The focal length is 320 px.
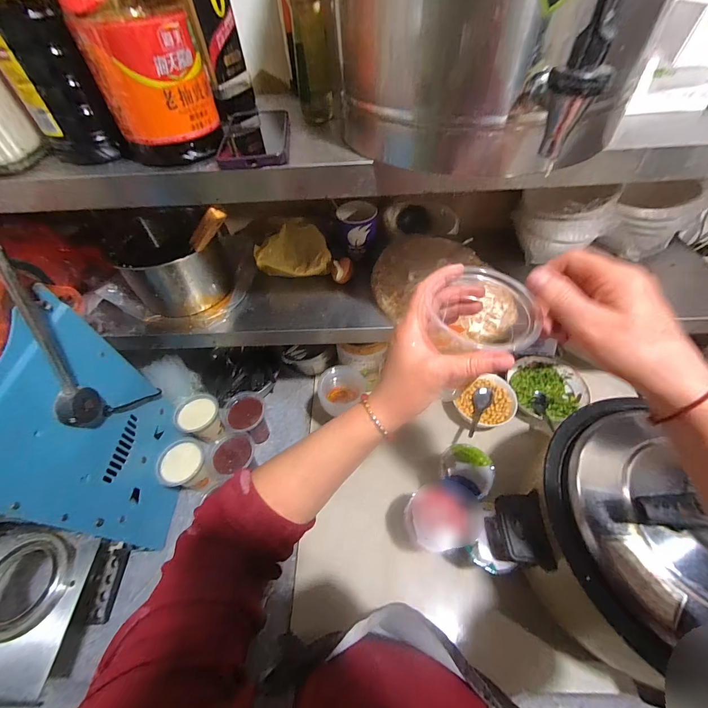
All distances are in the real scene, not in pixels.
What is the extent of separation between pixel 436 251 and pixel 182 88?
43.6 cm

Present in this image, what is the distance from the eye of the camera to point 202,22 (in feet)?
1.330

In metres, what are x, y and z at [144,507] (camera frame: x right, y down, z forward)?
(-0.386, 0.282, 0.596)

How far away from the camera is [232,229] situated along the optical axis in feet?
2.446

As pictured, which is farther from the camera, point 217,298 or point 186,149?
point 217,298

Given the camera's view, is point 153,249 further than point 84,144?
Yes

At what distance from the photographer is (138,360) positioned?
71.4 centimetres

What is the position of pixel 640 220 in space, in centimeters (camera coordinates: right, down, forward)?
(52.3, -24.4, 59.2)

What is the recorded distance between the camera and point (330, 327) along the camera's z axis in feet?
1.949

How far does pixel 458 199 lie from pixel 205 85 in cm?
51.8

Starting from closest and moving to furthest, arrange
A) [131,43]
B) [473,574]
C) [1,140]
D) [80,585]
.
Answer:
1. [131,43]
2. [1,140]
3. [80,585]
4. [473,574]

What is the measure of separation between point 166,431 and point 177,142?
1.714ft

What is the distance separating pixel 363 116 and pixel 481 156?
14.1cm

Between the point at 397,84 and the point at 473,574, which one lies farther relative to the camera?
the point at 473,574

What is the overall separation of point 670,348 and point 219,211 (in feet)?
1.540

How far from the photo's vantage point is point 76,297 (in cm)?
49.6

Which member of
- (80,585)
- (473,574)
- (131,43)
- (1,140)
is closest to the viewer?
(131,43)

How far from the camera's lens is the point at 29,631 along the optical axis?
453 mm

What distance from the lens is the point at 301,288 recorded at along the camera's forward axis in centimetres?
69.1

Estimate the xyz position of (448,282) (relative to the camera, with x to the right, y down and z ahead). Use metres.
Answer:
(0.087, -0.065, 0.297)

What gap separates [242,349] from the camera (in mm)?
867

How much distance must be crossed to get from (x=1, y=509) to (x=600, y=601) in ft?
2.283

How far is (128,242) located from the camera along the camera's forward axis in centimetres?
59.6
